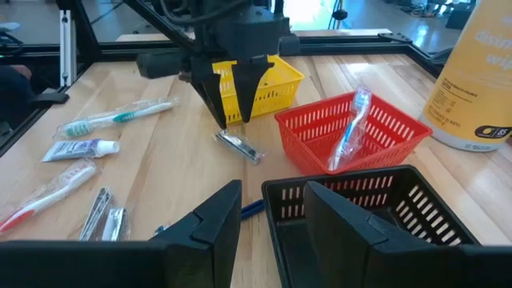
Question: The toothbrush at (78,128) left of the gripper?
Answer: Yes.

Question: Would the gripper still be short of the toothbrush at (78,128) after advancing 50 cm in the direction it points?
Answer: No.

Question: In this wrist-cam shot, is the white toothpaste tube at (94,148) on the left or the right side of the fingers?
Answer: Hmm, left.

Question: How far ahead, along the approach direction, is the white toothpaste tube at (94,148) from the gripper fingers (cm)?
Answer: It's 21.9 cm.

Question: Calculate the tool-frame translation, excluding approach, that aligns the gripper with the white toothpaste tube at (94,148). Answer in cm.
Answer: The gripper should go 21.8 cm to the left and 6.7 cm down.

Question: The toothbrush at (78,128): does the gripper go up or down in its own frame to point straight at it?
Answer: For pointing at the toothbrush at (78,128), the required vertical shift in the gripper's frame is down.

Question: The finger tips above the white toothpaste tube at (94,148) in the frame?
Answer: No.

